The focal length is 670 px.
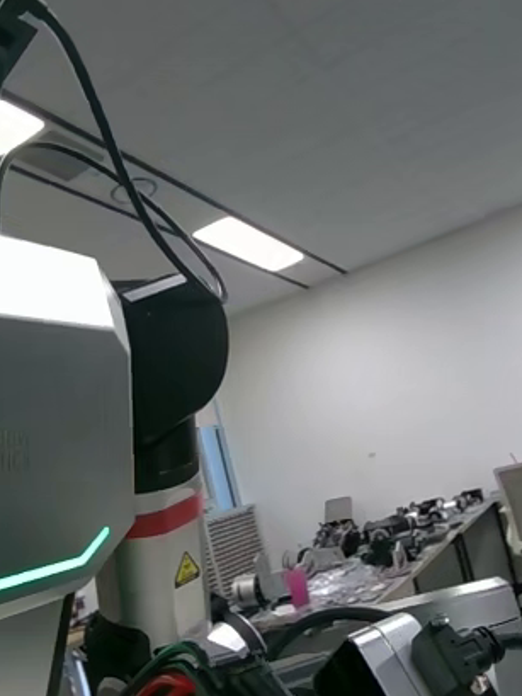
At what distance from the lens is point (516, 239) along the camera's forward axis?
4742 mm

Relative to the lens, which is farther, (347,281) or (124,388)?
(347,281)

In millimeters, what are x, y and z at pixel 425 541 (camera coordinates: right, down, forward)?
(786, 926, 3134)

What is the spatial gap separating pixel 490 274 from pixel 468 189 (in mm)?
704

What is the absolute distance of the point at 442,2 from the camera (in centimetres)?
263.7

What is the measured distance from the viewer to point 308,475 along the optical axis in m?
5.176

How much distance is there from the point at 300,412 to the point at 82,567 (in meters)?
5.043

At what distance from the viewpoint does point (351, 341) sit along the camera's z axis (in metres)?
5.193

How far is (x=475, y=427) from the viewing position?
4.630 meters

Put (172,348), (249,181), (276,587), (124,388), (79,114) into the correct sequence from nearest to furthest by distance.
1. (124,388)
2. (172,348)
3. (276,587)
4. (79,114)
5. (249,181)

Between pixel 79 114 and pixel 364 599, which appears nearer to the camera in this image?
pixel 364 599

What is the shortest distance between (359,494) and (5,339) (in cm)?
486.9

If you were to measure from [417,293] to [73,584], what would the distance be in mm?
4903

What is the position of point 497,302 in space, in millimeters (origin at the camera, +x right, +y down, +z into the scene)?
(1617, -301, 4723)

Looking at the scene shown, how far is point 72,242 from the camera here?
4022 millimetres

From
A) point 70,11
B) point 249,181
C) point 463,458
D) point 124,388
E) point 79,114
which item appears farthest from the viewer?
point 463,458

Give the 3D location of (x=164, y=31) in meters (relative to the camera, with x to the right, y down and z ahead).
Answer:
(-0.336, -1.078, 2.415)

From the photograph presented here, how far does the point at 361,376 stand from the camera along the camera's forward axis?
509.5cm

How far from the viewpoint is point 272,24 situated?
2519 mm

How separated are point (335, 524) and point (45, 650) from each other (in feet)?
11.702

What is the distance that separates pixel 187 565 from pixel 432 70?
299.6cm

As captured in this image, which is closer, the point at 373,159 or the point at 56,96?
the point at 56,96

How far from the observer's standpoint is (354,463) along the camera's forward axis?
4.995 metres
